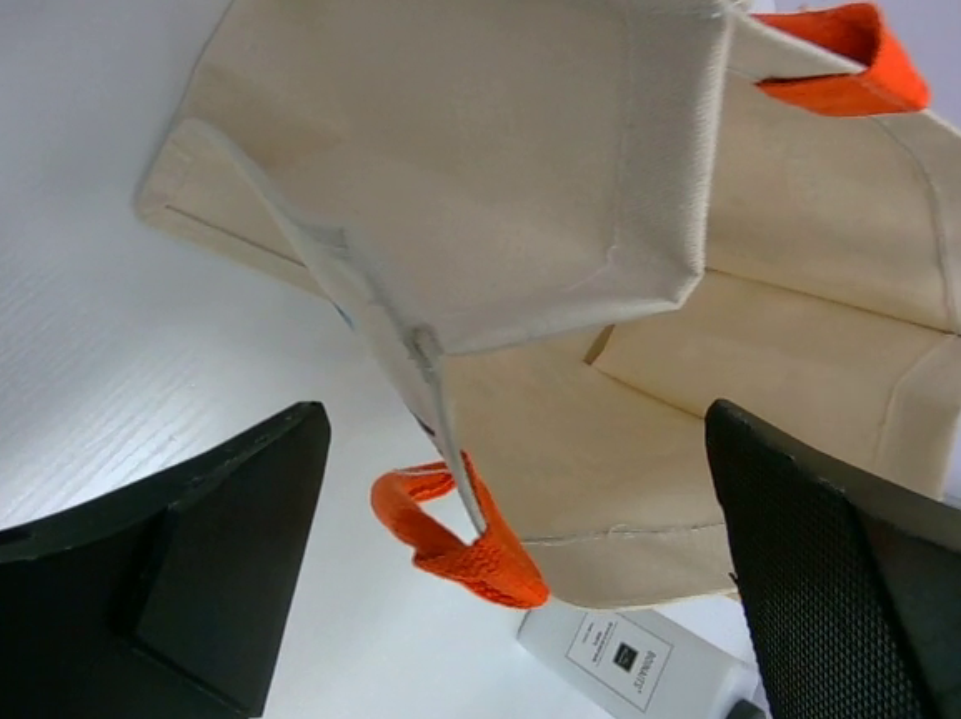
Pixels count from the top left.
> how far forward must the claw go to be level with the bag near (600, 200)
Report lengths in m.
0.045 m
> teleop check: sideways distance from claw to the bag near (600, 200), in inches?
right 0.8 in
